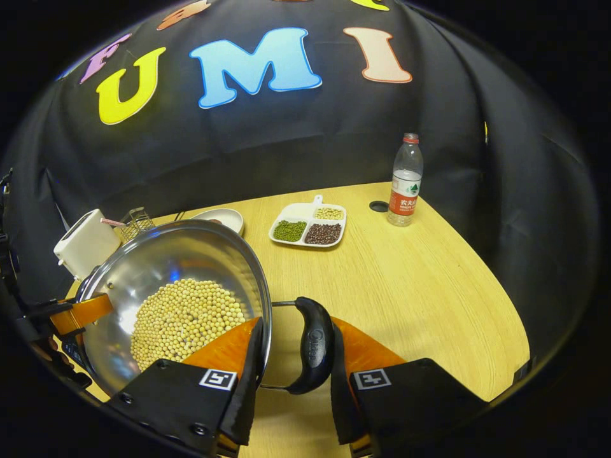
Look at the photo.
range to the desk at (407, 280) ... 30.9 centimetres
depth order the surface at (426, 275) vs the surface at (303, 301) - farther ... the surface at (426, 275)
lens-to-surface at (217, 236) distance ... 19.6 centimetres
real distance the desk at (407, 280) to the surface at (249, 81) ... 66.3 centimetres
